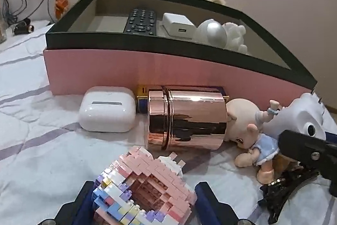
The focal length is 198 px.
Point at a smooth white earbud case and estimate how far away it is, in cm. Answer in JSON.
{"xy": [107, 113], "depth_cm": 13.5}
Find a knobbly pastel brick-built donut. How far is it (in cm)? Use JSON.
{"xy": [143, 197], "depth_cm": 11.1}
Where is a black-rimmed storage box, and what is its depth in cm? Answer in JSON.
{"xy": [175, 74], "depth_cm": 15.6}
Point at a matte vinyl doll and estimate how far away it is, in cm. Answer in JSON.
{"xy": [251, 135], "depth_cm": 13.5}
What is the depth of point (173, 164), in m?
0.12
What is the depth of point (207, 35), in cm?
21.9
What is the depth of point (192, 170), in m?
0.14
